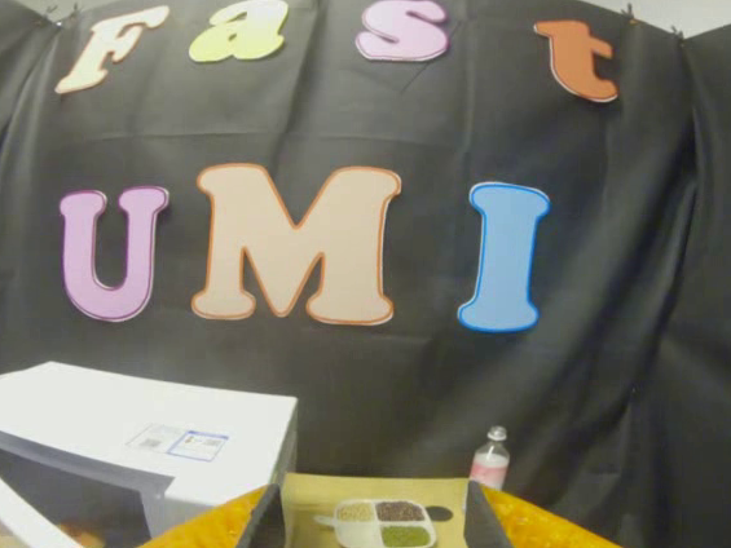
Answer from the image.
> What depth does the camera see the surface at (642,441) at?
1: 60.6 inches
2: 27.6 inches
2
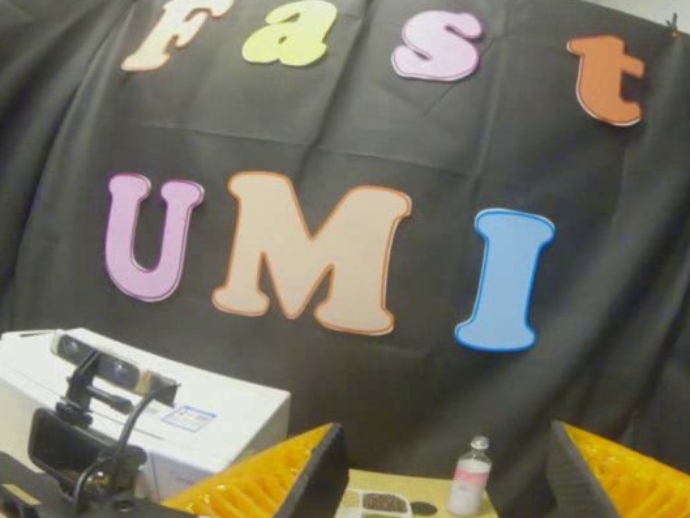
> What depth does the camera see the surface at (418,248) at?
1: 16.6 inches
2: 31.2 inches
2
